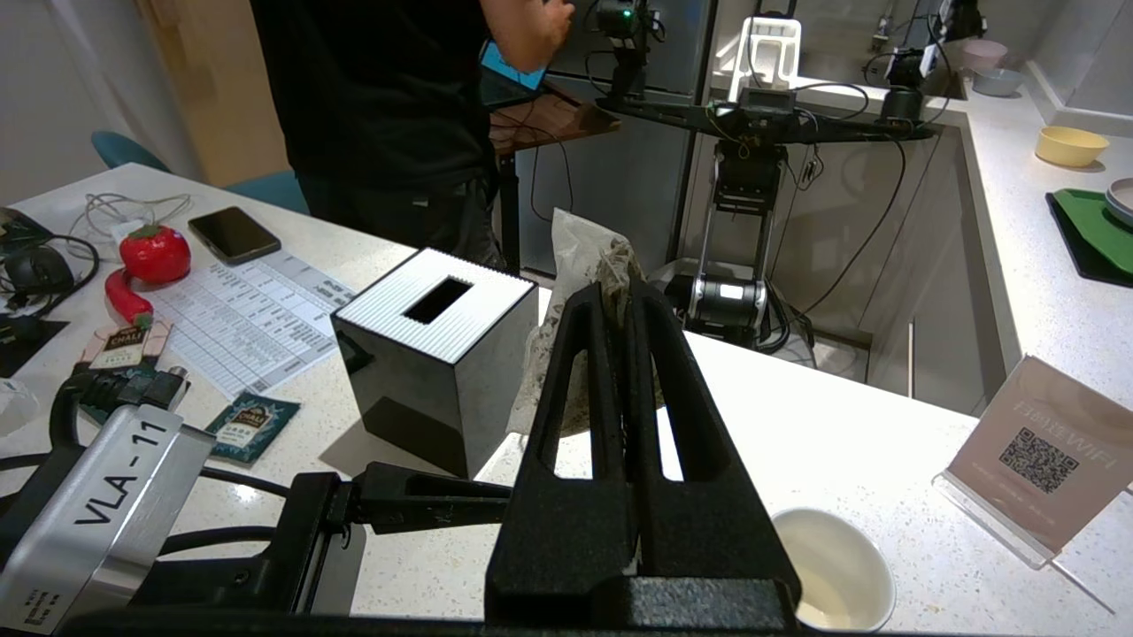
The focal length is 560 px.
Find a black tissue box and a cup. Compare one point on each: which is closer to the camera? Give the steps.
Black tissue box: pixel (435, 355), depth ≈ 45.1 cm
Cup: pixel (837, 566), depth ≈ 39.7 cm
Compare the depths: 39.7 < 45.1
Closer to the camera: cup
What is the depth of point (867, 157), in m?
1.442
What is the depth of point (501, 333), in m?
0.494
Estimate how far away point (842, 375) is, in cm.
167.5
